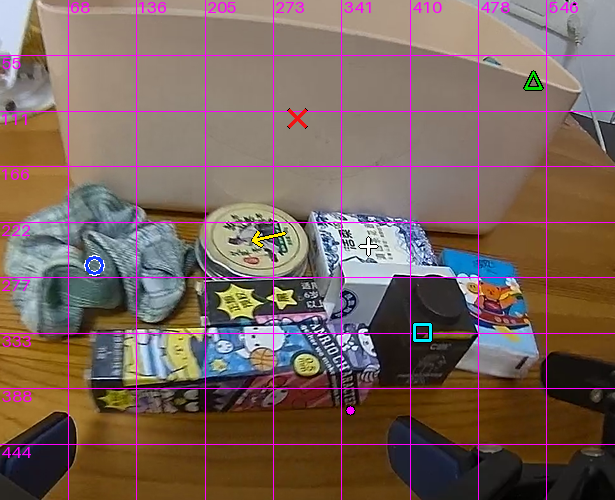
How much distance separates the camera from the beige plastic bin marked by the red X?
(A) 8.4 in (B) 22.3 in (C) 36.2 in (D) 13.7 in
A
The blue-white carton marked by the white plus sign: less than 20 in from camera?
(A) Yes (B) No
A
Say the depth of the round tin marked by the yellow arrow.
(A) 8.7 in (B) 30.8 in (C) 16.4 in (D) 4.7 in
A
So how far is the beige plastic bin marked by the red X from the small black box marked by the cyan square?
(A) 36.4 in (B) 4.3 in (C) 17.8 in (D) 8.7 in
B
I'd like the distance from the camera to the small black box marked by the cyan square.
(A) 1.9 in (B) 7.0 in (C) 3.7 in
B
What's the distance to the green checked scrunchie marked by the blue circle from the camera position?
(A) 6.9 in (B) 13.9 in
A
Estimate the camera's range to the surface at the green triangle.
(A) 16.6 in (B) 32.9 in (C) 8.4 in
C
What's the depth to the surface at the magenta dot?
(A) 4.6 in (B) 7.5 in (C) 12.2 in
B
